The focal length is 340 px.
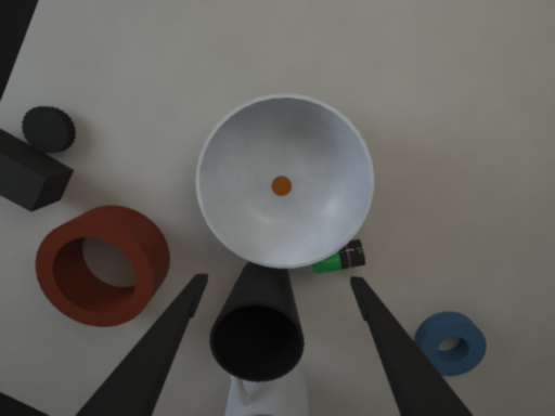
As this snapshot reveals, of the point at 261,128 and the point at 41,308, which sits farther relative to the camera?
the point at 41,308

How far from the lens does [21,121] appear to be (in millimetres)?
325

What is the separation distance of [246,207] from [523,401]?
39.1cm

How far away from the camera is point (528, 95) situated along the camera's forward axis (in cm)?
30.7

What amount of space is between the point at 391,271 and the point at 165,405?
12.25 inches

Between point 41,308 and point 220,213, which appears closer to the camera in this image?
point 220,213

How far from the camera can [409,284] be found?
0.36 metres

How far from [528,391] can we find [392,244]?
0.812ft

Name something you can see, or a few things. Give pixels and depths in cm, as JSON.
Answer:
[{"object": "cup", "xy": [257, 328], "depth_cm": 32.4}, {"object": "mug", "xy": [269, 397], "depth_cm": 33.4}, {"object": "bowl", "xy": [297, 155], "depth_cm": 32.3}, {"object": "block", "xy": [29, 174], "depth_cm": 29.6}, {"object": "cap", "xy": [48, 129], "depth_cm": 31.3}, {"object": "battery", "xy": [343, 258], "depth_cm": 32.7}]

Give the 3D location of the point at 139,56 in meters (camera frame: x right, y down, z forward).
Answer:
(-0.123, -0.134, 0.306)

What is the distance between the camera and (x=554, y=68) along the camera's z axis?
11.81 inches

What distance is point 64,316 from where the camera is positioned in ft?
1.26

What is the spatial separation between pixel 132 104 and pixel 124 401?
0.28 meters

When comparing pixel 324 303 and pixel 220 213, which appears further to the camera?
pixel 324 303

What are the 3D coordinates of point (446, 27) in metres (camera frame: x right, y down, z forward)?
(0.143, -0.153, 0.293)

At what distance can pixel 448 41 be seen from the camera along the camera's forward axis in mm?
296

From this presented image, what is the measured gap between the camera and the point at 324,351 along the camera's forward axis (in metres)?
0.39

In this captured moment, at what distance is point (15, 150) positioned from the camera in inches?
12.15
